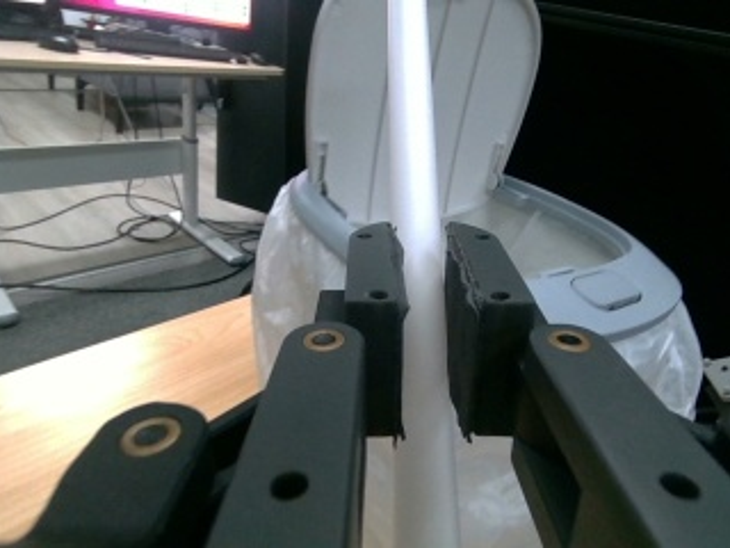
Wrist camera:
Which of the two, the white stick at [414, 172] or the surface at [112, 151], is further from the camera?
The farther one is the surface at [112, 151].
I want the depth gap: how far behind the surface at [363, 26] is the surface at [302, 124] (centimetres)?
About 153.6cm further away.
Between the surface at [678, 496] and the white stick at [414, 172], how far is it (centimetres)?
Close to 9.4cm.
depth of the surface at [217, 295]
[centimetres]
Looks like 173.5cm.
At what distance from the camera does the surface at [678, 496] appear (centimetres)?
The depth is 5.1cm.
